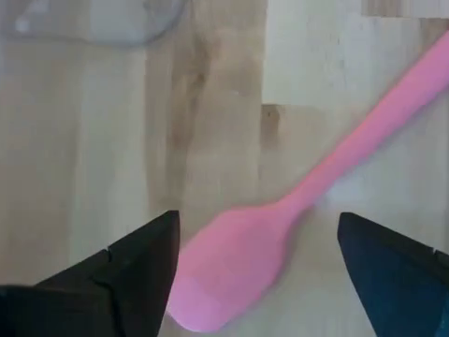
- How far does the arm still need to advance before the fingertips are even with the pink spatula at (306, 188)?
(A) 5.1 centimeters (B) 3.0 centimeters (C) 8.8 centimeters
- B
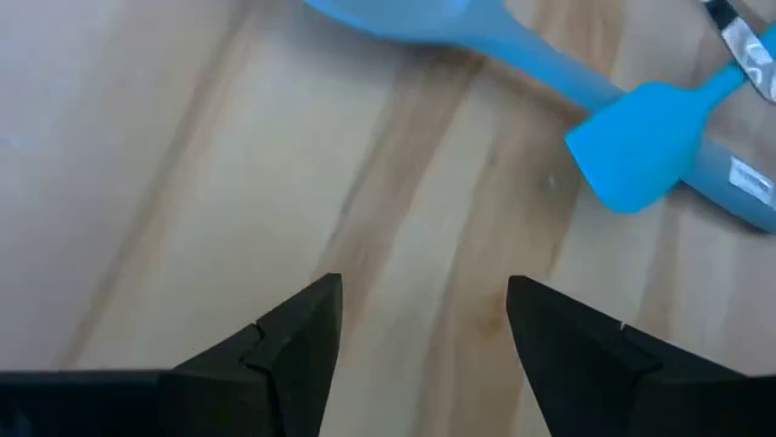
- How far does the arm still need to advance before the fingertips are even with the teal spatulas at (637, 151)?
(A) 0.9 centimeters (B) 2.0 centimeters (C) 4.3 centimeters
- C
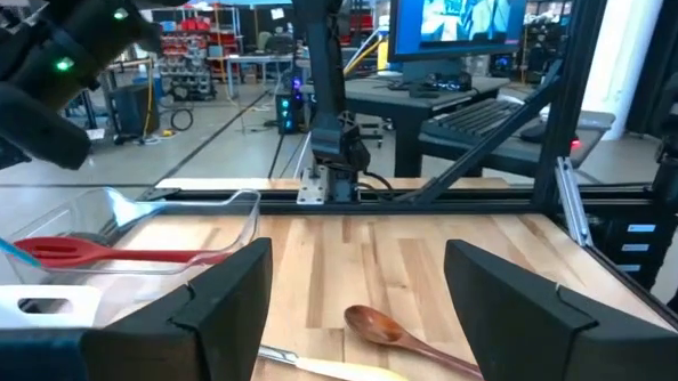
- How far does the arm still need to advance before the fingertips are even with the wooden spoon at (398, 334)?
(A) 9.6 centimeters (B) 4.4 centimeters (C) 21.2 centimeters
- C
